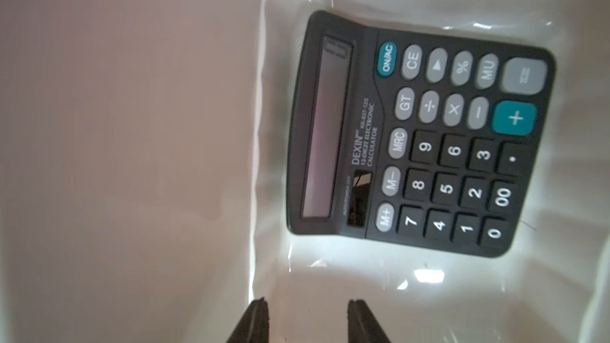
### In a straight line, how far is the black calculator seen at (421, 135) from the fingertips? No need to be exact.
Approximately 11 centimetres.

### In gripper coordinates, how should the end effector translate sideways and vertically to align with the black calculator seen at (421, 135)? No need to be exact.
Right 6 centimetres, up 5 centimetres.

